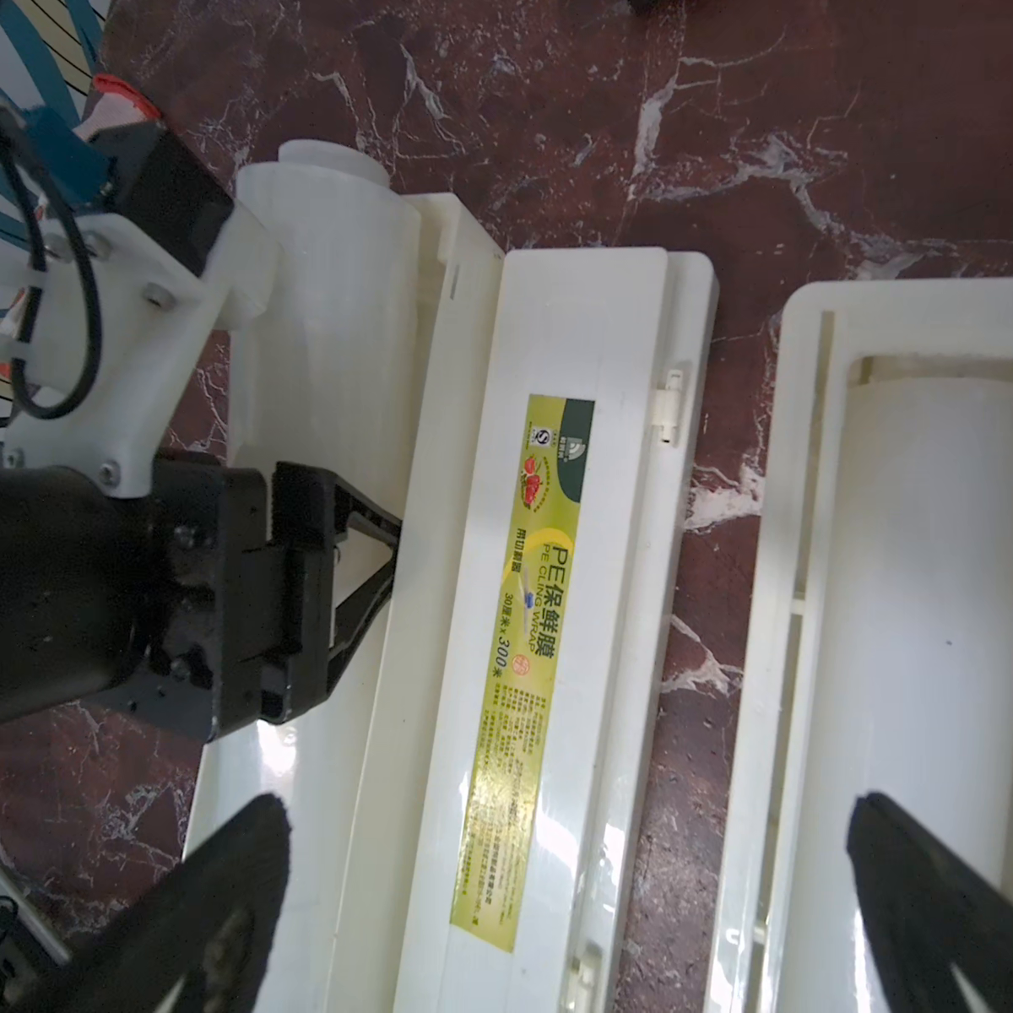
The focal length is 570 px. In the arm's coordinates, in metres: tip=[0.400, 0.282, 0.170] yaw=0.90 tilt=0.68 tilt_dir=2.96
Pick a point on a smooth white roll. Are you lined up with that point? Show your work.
Smooth white roll: at (338, 262)
Going straight down, the gripper lands at: (701, 677)
Offset right in the picture ≈ -0.113 m
Offset up in the picture ≈ 0.144 m
Picture right, in the arm's axes = (cos(yaw), sin(yaw)) = (cos(0.90), sin(0.90)) = (0.622, 0.783)
Picture up, in the arm's axes = (-sin(yaw), cos(yaw)) = (-0.783, 0.622)
Move = offset right × picture right + offset up × picture up = -0.113 × (0.622, 0.783) + 0.144 × (-0.783, 0.622) = (-0.183, 0.001) m
New position = tip + move = (0.400, 0.282) + (-0.183, 0.001) = (0.217, 0.283) m
Distance to move = √((-0.183)² + 0.001²) = 0.183 m
Lined up (within 0.02 m)? 0.183 ≥ 0.02, so no
